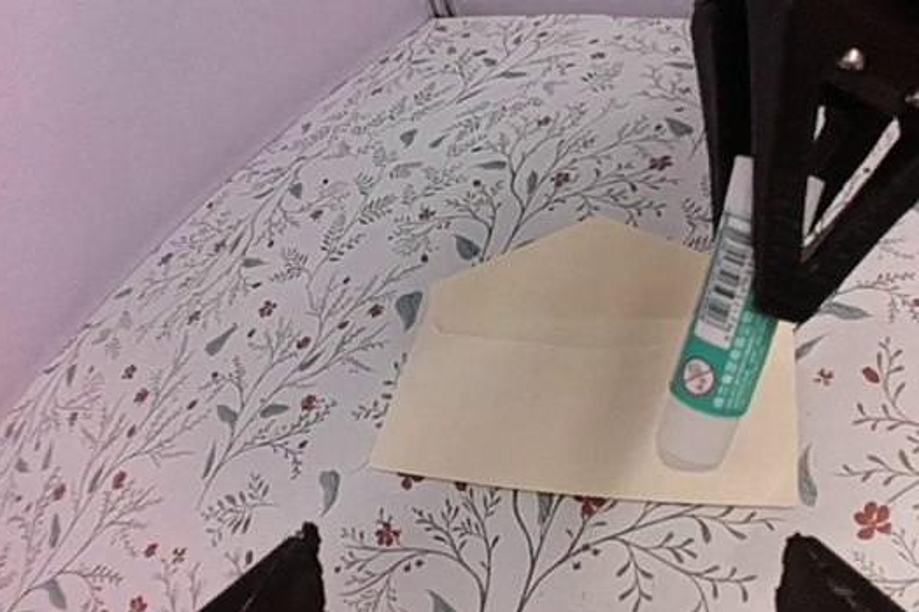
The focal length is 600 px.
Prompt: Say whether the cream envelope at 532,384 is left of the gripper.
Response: Yes

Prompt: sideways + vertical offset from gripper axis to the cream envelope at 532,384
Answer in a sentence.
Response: Aligning the claw with the cream envelope at 532,384 in the gripper frame takes 1.0 cm left and 10.3 cm down.

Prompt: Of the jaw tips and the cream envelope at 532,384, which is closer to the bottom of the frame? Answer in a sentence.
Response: The jaw tips are closer to the bottom edge than the cream envelope at 532,384.

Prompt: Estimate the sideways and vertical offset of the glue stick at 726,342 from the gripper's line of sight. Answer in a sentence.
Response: The move is 4.4 cm right and 0.9 cm up.

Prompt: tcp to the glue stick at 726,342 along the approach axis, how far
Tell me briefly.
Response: Approx. 6.1 cm.

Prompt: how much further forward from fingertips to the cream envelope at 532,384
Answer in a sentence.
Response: The cream envelope at 532,384 is 19.8 cm ahead.

